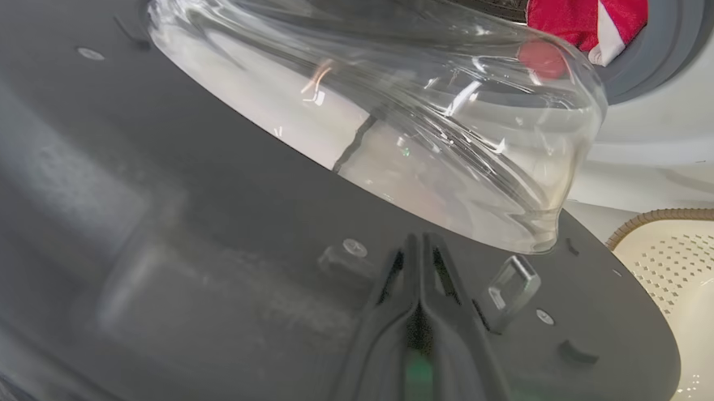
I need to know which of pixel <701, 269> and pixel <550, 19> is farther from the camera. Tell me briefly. Of pixel <701, 269> and pixel <550, 19>, the one sitting further away is pixel <701, 269>.
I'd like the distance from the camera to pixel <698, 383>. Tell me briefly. The distance from the camera to pixel <698, 383> is 401 millimeters.
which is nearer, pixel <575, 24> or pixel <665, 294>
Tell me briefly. Of pixel <665, 294> and pixel <575, 24>, the one nearer the lens is pixel <575, 24>.
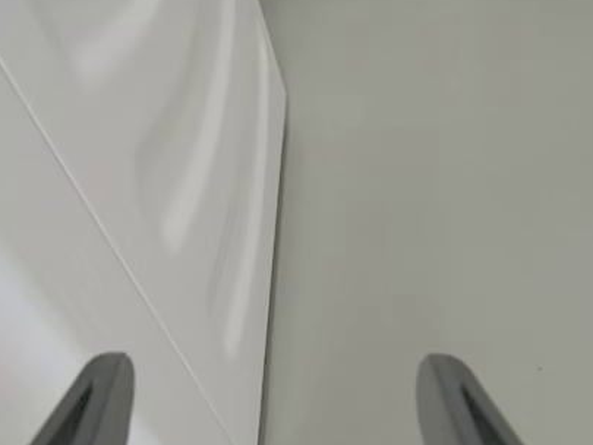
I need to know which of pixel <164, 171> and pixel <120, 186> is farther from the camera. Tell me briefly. Of pixel <164, 171> and pixel <120, 186>, the one sitting further away is pixel <164, 171>.
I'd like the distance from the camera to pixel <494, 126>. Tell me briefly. The distance from the camera to pixel <494, 126> is 571 millimeters.
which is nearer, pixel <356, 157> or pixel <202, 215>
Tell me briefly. Of pixel <202, 215> and pixel <356, 157>, the one nearer the lens is pixel <202, 215>.
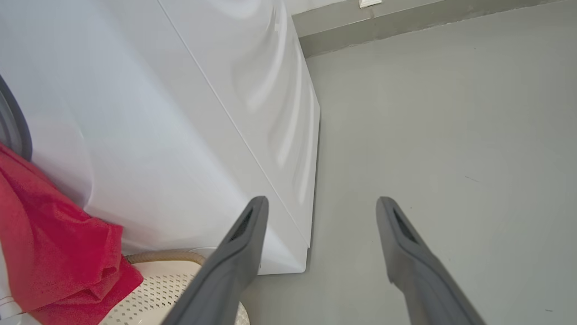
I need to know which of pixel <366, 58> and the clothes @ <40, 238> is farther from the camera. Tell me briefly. Of pixel <366, 58> and the clothes @ <40, 238>, the one sitting further away is pixel <366, 58>.
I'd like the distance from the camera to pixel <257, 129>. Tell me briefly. The distance from the camera to pixel <257, 129> is 321 millimeters.
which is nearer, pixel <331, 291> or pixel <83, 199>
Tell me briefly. Of pixel <83, 199> and pixel <331, 291>, the one nearer the lens is pixel <83, 199>.
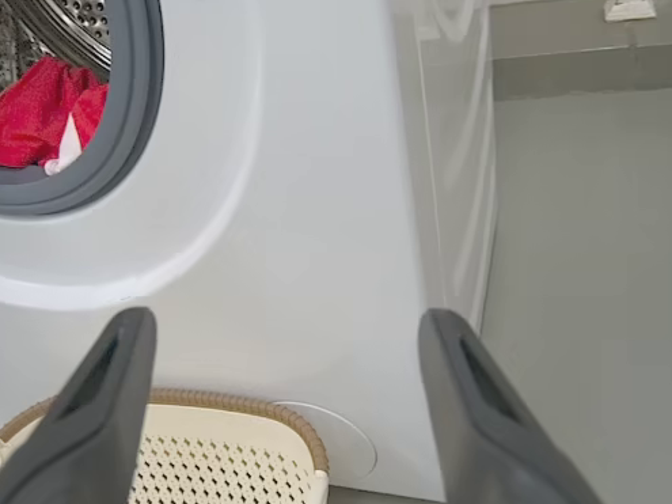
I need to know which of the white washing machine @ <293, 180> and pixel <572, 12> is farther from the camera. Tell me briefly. Of the white washing machine @ <293, 180> and pixel <572, 12>, the one sitting further away is pixel <572, 12>.
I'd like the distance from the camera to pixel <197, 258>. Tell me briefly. The distance from the camera to pixel <197, 258> is 425 millimeters.
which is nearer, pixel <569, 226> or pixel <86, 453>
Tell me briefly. Of pixel <86, 453> and pixel <569, 226>, the one nearer the lens is pixel <86, 453>.
